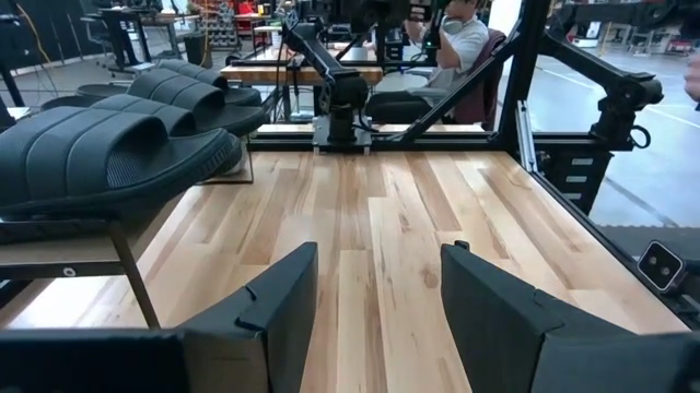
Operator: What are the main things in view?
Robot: Slide sandals, a rack, a wooden table, gripper jaws, robot arms, a seated person
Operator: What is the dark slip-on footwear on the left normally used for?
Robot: It is worn on the feet for casual walking.
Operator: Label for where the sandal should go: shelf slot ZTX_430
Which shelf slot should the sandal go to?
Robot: The sandal should go to shelf slot ZTX_430.
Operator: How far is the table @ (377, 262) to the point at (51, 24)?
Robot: Roughly 543cm in a straight line.
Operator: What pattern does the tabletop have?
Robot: Wood grain in light and darker strips
